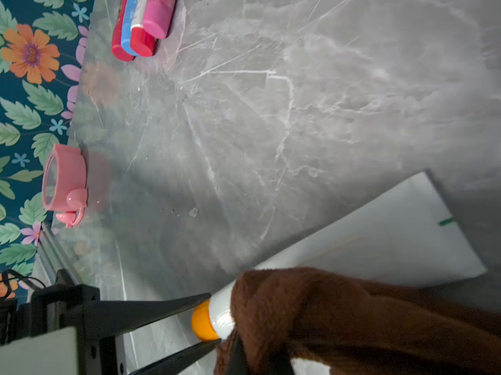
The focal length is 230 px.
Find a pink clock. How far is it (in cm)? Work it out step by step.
Position in the image: (63, 183)
Edges: (63, 222), (67, 146)
Span in the image = sqrt((67 - 63)**2 + (222 - 146)**2) = 76 px
Real span ~ 13.8 cm
Depth = focal length * real span / span in the image = 230 * 13.8 / 76 = 41.8 cm
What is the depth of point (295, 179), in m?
0.167
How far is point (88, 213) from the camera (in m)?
0.413
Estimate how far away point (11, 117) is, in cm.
52.4
